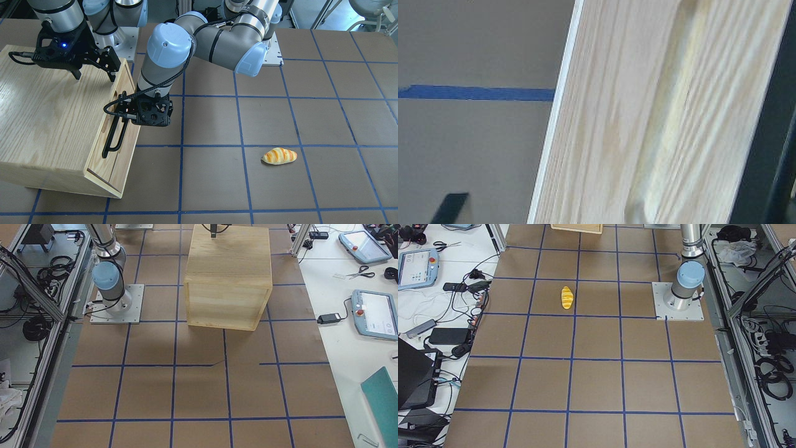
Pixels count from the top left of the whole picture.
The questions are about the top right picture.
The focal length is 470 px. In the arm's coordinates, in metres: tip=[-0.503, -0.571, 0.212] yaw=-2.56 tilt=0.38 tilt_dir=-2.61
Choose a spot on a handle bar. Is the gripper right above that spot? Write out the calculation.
Handle bar: at (793, 112)
Going straight down, the gripper lands at: (494, 86)
Gap right in the picture ≈ 0.030 m
Gap up in the picture ≈ 0.040 m (as if seen from straight overhead; perspective puts the point's pixel below the landing spot)
Picture right, in the arm's axes = (cos(yaw), sin(yaw)) = (cos(-2.56), sin(-2.56)) = (-0.836, -0.549)
Picture up, in the arm's axes = (-sin(yaw), cos(yaw)) = (0.549, -0.836)
Move = gap right * picture right + gap up * picture up = 0.030 * (-0.836, -0.549) + 0.040 * (0.549, -0.836) = (-0.003, -0.050) m
Target = tip + move = (-0.503, -0.571) + (-0.003, -0.050) = (-0.506, -0.621) m
Distance to move = sqrt((-0.003)^2 + (-0.050)^2) = 0.050 m
Lined up (within 0.02 m)? 0.050 >= 0.02, so no
